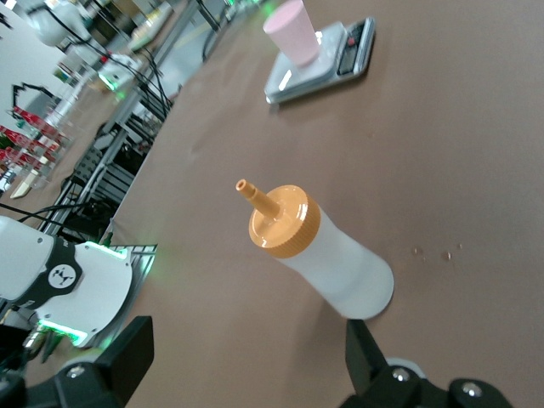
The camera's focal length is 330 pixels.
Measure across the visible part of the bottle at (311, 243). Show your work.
Physical size ≈ 4.7 cm
Opposite edges: (291, 268), (331, 221)
Size in the image = √((331 - 291)² + (268 - 221)²) = 62 px
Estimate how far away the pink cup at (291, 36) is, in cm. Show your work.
Physical size ≈ 6.6 cm
Opposite edges: (279, 47), (310, 21)
Size in the image = √((310 - 279)² + (47 - 21)²) = 40 px
Depth = focal length × physical size / size in the image = 330 × 6.6 / 40 = 54.5 cm
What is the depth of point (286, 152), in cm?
54.8
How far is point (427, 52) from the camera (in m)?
0.478
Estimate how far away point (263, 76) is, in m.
0.755
